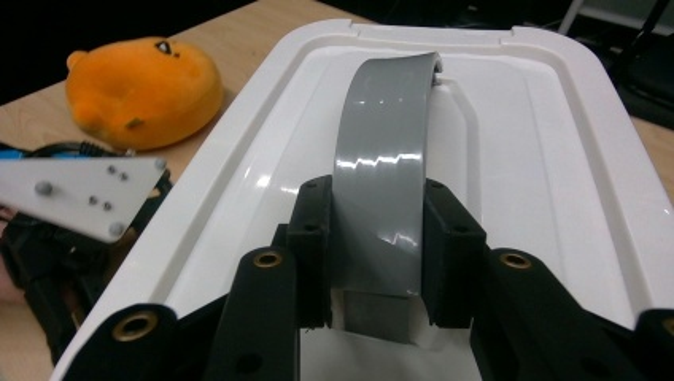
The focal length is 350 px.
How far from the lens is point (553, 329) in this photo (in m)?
0.052

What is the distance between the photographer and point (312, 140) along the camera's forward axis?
0.180m

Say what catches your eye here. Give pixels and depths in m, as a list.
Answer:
- white lid [539, 159]: 0.165 m

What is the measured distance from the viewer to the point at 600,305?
3.93 inches

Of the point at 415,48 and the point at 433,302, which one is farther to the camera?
the point at 415,48

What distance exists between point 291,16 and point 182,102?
348mm

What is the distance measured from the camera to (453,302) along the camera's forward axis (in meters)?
0.078

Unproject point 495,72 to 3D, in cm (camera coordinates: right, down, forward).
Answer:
(9.8, -7.3, 21.3)

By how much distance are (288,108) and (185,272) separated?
113 mm

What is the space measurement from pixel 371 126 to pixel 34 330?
293 mm

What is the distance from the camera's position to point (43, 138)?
0.383 meters

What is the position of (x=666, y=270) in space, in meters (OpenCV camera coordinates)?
(0.094, 0.023, 0.098)

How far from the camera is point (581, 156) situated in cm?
16.5

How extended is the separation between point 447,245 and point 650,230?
3.44 inches

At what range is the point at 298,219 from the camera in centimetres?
7.9

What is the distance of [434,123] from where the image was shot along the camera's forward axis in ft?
0.590

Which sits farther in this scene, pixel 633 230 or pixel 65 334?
pixel 65 334

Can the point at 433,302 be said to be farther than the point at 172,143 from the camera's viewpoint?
No
